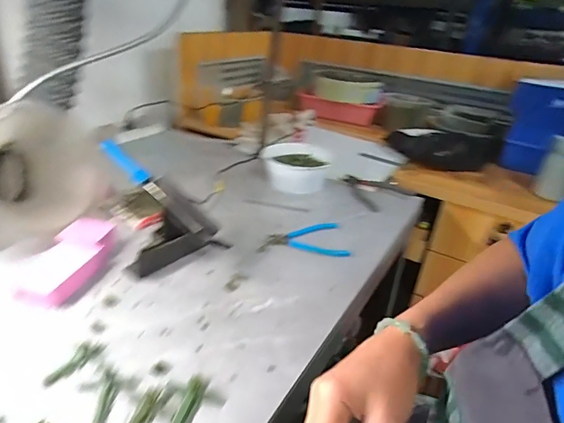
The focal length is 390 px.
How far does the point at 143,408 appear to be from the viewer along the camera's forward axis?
385 mm

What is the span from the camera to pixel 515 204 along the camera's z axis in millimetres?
902

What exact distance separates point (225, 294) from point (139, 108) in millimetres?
806

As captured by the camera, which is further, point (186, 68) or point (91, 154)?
point (186, 68)

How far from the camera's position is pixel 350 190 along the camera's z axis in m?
0.918

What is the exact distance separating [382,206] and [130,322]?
581mm

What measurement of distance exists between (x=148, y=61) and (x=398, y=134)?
788mm

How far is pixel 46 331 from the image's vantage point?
47.5 centimetres

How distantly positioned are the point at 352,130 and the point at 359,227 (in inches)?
26.15

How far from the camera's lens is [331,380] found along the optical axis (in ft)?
0.969

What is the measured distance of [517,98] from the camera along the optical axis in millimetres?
976

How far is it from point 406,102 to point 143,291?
1.065 meters

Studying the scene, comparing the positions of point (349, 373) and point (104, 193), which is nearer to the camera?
point (349, 373)

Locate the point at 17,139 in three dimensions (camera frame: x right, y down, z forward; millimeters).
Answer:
(-443, -122, 645)

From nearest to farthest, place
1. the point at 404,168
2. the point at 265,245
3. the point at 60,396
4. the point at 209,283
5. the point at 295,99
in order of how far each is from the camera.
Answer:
the point at 60,396 → the point at 209,283 → the point at 265,245 → the point at 404,168 → the point at 295,99

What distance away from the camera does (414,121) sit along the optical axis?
129.0 centimetres

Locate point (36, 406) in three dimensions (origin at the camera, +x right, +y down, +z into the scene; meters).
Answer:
(-0.246, 0.195, 0.388)

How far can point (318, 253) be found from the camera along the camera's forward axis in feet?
2.170

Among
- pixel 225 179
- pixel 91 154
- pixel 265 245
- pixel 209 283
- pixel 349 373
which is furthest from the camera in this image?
pixel 225 179

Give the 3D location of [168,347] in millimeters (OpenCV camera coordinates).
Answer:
(-136, 163, 464)

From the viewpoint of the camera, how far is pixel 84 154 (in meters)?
0.738

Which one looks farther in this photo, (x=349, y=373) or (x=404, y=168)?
(x=404, y=168)

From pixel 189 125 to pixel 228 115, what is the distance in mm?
128
